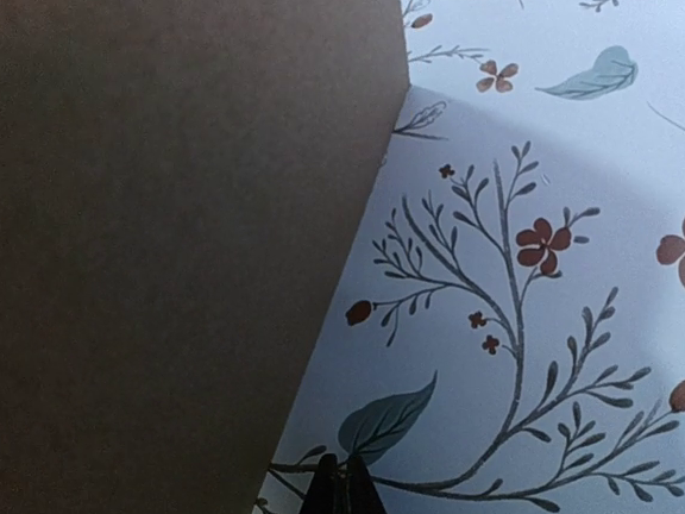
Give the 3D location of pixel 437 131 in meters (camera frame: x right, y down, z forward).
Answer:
(0.026, -0.035, 0.107)

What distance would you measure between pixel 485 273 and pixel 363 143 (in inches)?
1.70

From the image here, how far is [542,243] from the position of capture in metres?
0.084

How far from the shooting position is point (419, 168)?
0.352 feet

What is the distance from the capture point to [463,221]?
0.316 feet

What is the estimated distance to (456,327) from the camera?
0.298ft

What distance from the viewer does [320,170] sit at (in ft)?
0.273

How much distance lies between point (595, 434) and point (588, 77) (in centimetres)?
8.5

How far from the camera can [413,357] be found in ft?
0.312

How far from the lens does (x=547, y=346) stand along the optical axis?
3.07 inches

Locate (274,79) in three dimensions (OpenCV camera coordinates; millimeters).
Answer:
(-11, -30, 63)

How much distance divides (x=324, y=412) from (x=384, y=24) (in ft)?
0.335

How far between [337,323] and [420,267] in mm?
28

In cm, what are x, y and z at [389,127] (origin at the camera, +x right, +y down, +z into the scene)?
(1.3, -3.7, 11.1)

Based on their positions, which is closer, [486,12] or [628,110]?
[628,110]

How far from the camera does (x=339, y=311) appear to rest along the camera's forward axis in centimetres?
11.0

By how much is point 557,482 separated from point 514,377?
0.026 m

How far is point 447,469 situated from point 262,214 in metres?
0.069

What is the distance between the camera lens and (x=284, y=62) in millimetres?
63

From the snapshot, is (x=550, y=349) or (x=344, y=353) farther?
(x=344, y=353)
